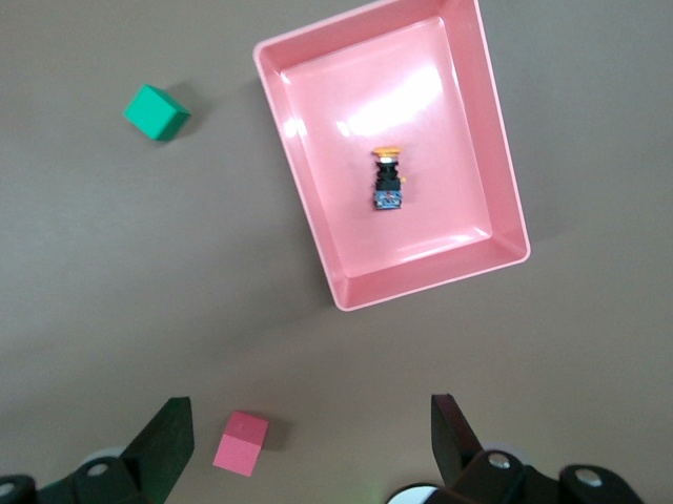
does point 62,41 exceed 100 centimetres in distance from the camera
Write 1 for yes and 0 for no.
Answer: 0
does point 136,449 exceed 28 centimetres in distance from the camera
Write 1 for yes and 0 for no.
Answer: 0
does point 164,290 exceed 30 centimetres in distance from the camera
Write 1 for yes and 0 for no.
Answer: 1
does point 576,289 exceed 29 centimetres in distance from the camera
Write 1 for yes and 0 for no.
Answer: 1
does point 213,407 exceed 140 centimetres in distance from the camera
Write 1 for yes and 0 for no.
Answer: 0
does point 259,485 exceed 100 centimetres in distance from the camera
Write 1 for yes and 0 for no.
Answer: 0
